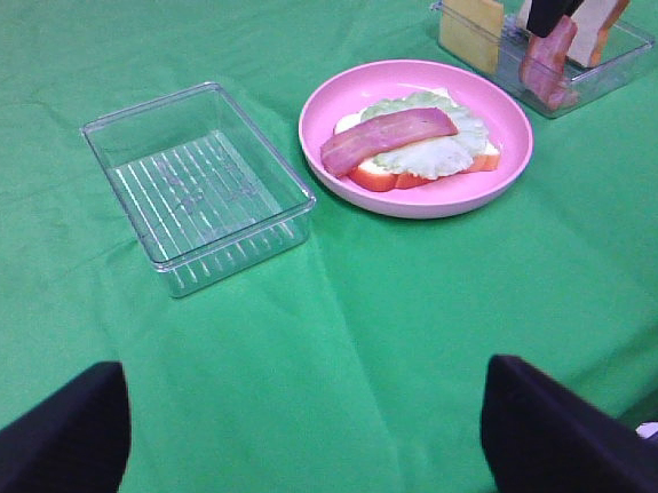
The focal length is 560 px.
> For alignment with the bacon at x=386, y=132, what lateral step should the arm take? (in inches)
right 3.2
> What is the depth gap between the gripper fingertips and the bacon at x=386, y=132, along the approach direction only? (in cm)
41.1
